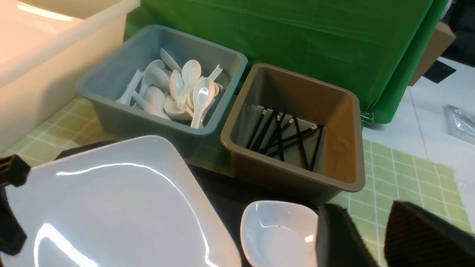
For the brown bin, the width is 23.0 cm.
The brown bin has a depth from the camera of 71.4 cm.
